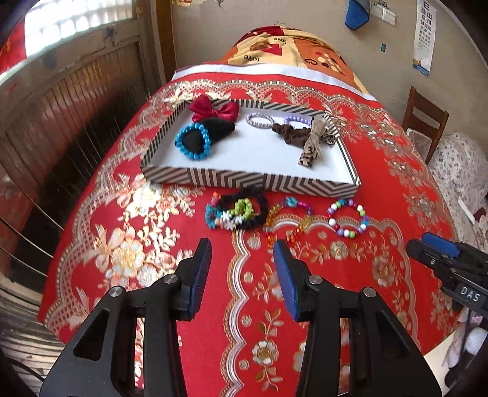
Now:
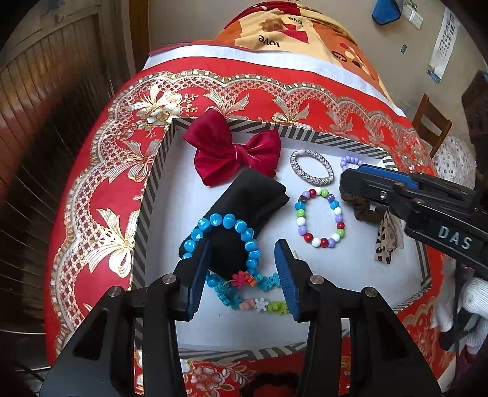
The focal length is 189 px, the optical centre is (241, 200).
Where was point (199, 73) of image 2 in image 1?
[204, 81]
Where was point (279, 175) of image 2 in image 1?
[236, 124]
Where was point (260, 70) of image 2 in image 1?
[242, 77]
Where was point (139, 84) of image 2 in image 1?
[168, 89]
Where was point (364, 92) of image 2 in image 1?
[325, 83]
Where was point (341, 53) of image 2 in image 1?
[314, 59]
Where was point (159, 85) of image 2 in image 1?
[180, 89]
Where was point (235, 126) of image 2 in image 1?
[215, 102]
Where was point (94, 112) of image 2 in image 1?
[137, 108]
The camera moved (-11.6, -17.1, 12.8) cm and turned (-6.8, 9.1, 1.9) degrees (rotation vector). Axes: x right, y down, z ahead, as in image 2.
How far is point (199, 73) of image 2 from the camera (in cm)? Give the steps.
Same point in image 1: (204, 81)
Lens distortion: too large to triangulate
Estimated depth ≈ 26.6 cm
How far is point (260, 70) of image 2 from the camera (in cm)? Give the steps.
Same point in image 1: (242, 77)
Lens distortion: too large to triangulate
Estimated depth ≈ 28.8 cm
